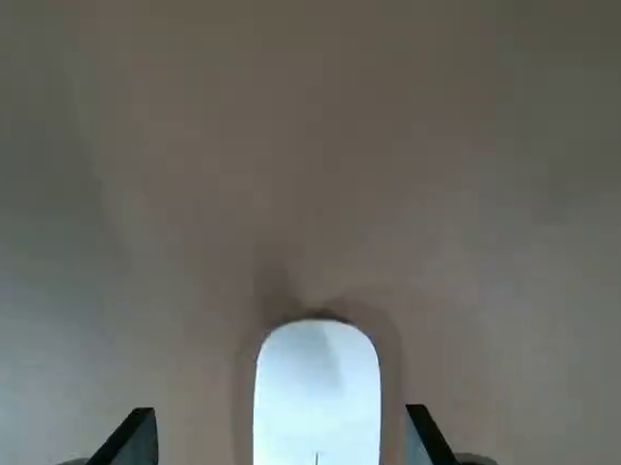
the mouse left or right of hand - Right.
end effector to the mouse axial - 3.1 cm.
